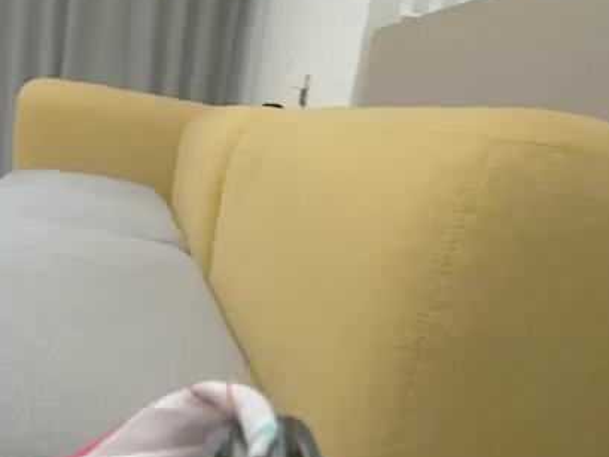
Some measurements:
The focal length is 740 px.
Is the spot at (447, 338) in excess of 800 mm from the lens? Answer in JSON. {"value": false}
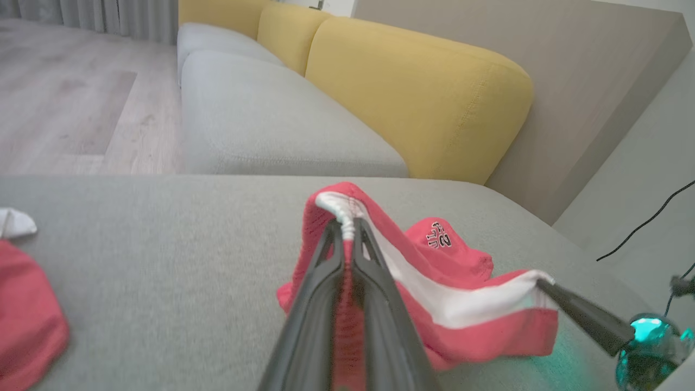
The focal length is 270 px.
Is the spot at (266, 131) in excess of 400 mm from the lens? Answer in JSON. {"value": true}
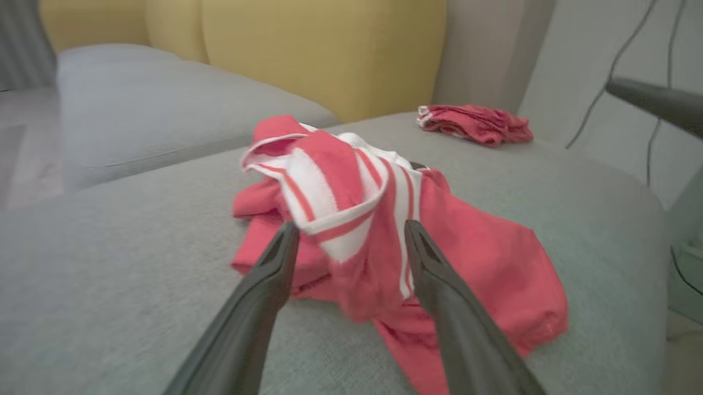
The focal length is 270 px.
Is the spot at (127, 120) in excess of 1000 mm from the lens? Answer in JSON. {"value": false}
